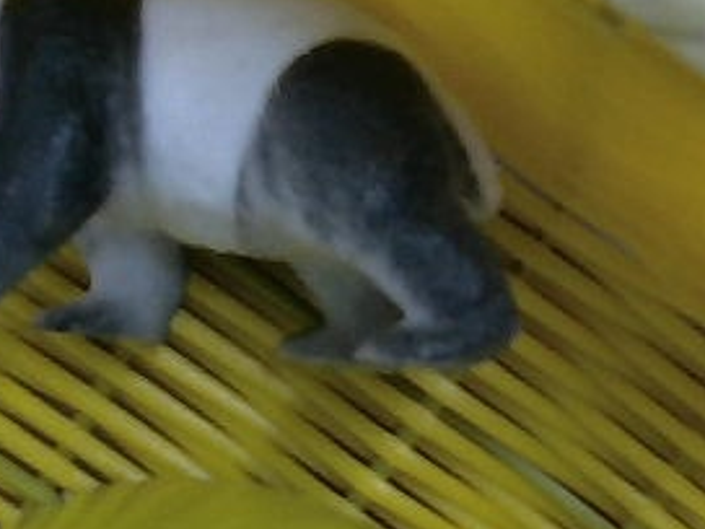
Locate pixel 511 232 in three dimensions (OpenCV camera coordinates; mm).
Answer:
(21, -4, 159)

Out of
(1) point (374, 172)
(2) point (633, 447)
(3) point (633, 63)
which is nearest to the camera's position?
(3) point (633, 63)

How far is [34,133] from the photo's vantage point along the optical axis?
0.13 metres

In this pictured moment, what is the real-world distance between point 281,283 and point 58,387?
0.116ft

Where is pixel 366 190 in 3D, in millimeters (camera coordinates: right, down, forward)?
(2, -8, 127)

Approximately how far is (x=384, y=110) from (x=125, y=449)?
0.227 ft

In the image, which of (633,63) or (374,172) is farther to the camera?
(374,172)

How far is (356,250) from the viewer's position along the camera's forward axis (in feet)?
0.42

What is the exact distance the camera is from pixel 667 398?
6.27 inches

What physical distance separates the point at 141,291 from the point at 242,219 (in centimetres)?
2.4

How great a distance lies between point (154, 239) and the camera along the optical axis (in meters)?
0.15

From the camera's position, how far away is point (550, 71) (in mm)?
120

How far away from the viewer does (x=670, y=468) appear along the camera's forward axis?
0.16 meters

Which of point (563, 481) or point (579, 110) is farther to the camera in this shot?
point (563, 481)

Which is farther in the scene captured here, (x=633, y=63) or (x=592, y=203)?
(x=592, y=203)

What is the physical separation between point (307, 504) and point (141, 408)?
2.8cm

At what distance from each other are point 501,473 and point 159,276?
0.174ft

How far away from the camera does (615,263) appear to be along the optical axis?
0.16m

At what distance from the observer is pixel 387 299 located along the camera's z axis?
0.14m

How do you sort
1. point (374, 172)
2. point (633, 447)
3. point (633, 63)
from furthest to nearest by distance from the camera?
point (633, 447)
point (374, 172)
point (633, 63)

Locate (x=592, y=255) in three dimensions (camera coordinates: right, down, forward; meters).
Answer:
(0.032, -0.001, 0.157)

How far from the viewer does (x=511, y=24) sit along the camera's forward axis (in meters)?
0.12

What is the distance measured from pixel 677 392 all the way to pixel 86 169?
8.1 cm
